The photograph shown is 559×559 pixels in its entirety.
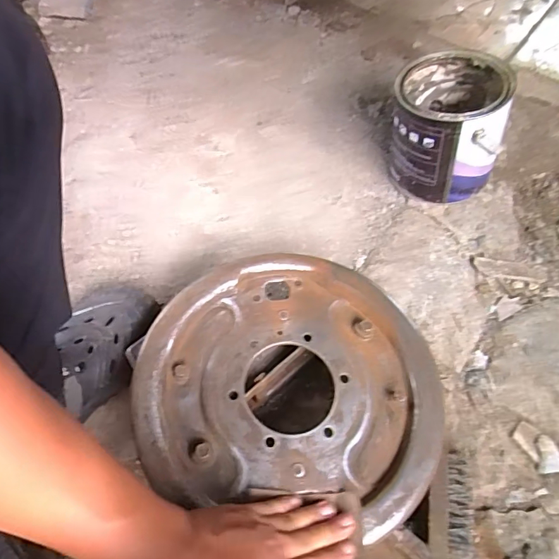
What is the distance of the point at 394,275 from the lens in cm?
61.6

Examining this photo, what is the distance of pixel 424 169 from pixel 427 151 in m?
0.031

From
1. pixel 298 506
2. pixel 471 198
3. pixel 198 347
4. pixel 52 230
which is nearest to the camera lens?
pixel 52 230

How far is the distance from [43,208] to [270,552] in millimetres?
298

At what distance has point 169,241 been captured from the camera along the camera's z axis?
0.686 meters

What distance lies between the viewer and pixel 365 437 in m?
0.446

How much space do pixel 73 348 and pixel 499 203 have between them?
60.5 cm

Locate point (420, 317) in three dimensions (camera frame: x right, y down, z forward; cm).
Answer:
(18.1, 4.8, 59.2)

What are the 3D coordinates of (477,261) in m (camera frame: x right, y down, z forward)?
(0.266, -0.024, 0.624)

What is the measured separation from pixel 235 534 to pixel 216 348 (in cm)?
18.9

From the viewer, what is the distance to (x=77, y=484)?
0.254m

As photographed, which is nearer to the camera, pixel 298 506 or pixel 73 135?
pixel 298 506

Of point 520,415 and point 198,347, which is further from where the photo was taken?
point 520,415

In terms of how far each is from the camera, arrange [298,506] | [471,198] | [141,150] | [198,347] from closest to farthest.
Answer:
[298,506] < [198,347] < [471,198] < [141,150]

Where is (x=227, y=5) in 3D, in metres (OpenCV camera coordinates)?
(-0.103, -0.550, 0.930)

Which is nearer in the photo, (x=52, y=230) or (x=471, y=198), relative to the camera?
(x=52, y=230)

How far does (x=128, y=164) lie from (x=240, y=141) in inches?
7.40

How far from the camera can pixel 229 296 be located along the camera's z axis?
1.662ft

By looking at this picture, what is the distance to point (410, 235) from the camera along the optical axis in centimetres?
65.1

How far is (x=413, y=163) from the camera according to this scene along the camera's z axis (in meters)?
0.632

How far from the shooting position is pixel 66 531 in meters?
0.262

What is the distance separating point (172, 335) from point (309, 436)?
16.7cm

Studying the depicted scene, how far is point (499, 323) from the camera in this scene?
596mm
